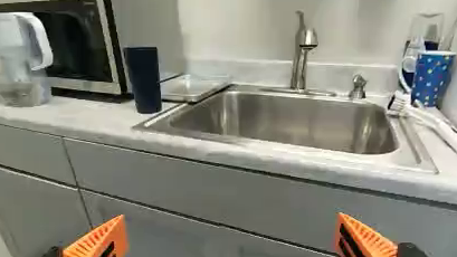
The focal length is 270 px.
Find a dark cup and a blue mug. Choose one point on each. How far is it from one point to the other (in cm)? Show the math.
Dark cup: at (141, 59), depth ≈ 70.4 cm
Blue mug: at (434, 68), depth ≈ 71.9 cm
Gap across the image ≈ 78.4 cm
Depth gap = 71.9 - 70.4 = 1.5 cm
Distance = √(gap across the image² + depth gap²) = √(78.4² + 1.5²) = 78.4 cm
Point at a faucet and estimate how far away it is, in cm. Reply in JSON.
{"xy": [359, 82], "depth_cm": 83.7}
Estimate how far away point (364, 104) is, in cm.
83.2
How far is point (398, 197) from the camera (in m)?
0.459
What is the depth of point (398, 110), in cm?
68.6
